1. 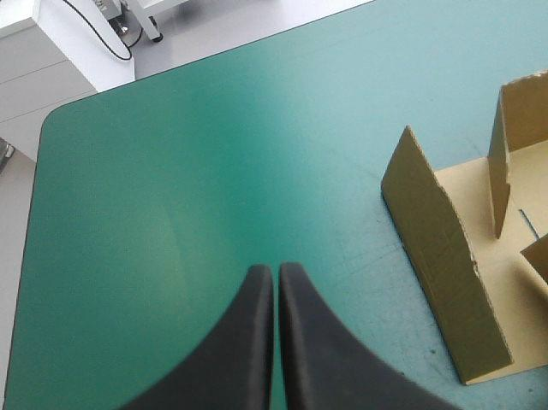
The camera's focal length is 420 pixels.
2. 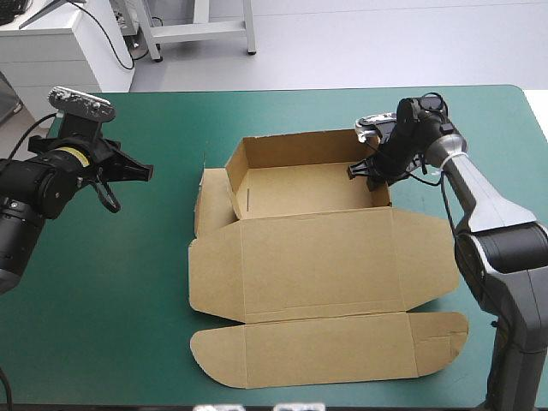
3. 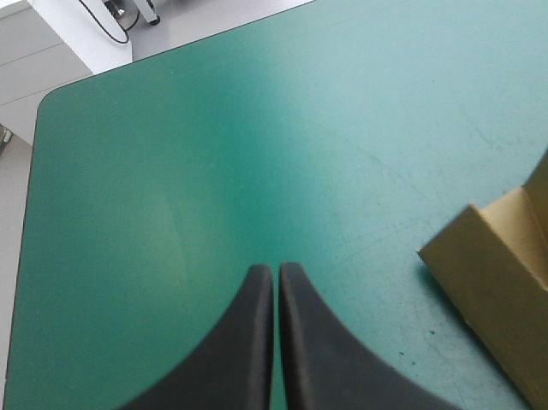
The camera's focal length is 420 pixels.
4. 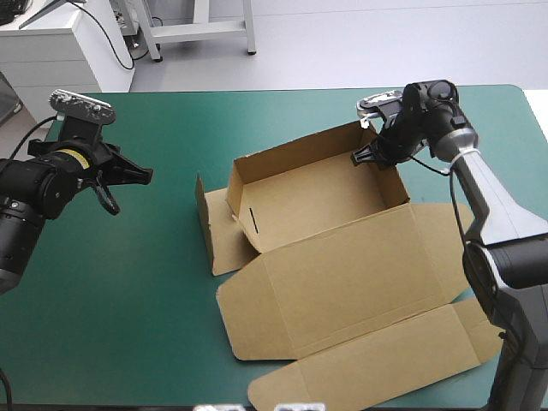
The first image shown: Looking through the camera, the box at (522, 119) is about 14.3 inches away.
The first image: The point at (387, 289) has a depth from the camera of 14.6 inches.
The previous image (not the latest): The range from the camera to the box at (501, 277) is 10.9 inches.
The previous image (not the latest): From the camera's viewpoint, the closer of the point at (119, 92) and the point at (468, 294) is the point at (468, 294).
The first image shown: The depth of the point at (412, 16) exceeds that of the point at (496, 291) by 7.2 inches.
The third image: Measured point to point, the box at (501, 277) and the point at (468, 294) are 1.6 inches apart.
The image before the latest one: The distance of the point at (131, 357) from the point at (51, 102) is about 15.3 inches.
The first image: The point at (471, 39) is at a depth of 19.2 inches.
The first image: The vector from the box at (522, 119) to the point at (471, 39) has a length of 6.6 inches.
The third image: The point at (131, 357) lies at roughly 15.4 inches from the camera.
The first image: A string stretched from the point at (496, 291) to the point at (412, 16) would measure 13.7 inches.
